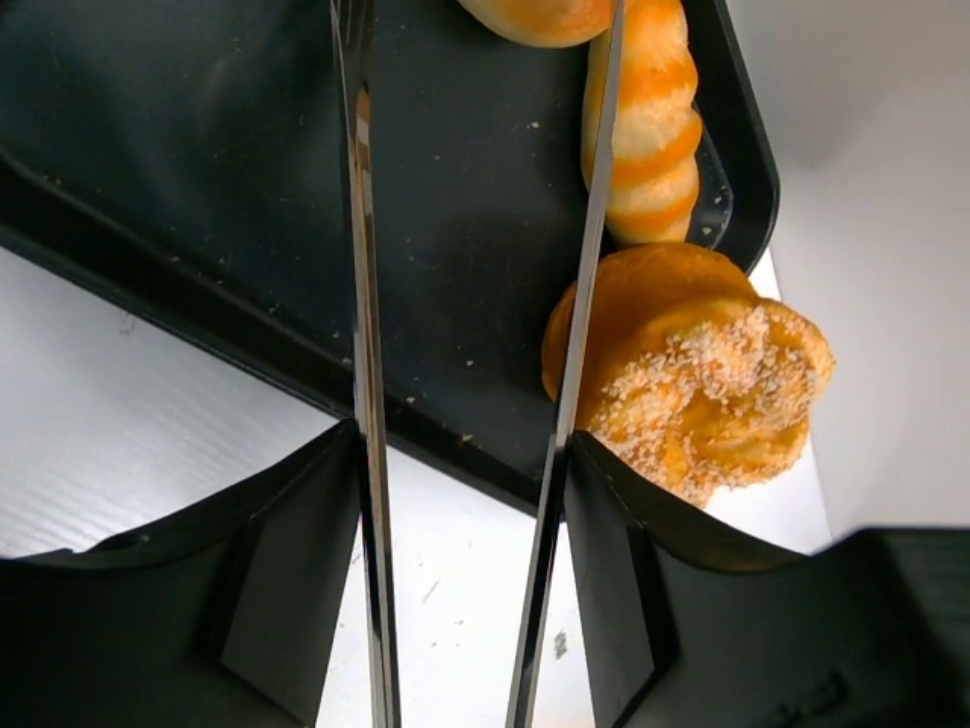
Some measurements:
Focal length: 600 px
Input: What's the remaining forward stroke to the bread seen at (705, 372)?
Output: The approach depth from the fingertips to the bread seen at (705, 372) is about 6.3 cm.
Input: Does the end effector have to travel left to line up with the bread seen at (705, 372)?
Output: No.
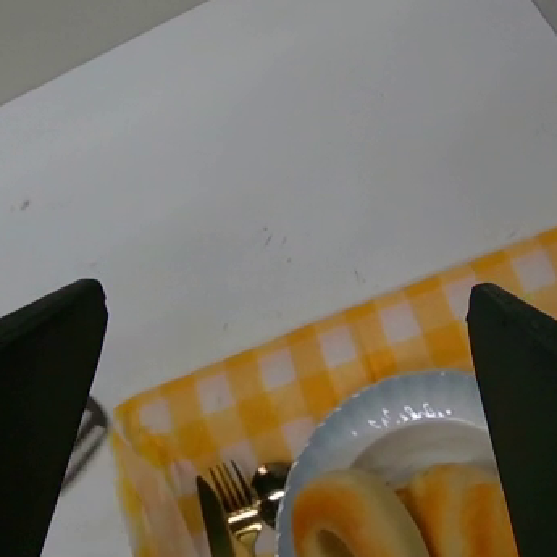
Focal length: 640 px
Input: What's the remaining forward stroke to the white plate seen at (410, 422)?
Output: The approach depth from the fingertips to the white plate seen at (410, 422) is about 8.3 cm.
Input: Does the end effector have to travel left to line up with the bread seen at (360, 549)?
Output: No.
